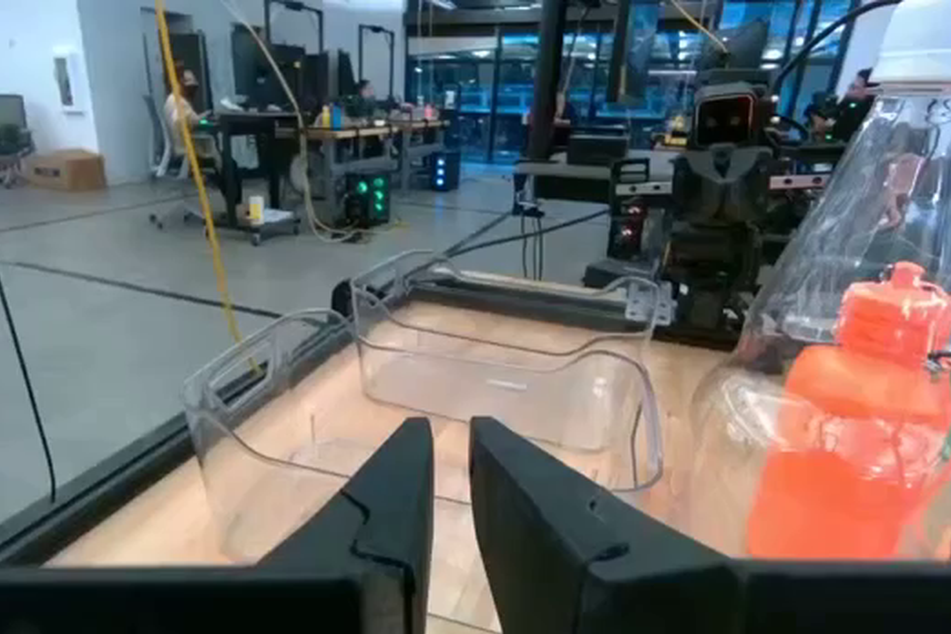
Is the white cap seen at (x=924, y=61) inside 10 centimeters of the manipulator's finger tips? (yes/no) No
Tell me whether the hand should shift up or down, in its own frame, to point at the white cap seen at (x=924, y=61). Up
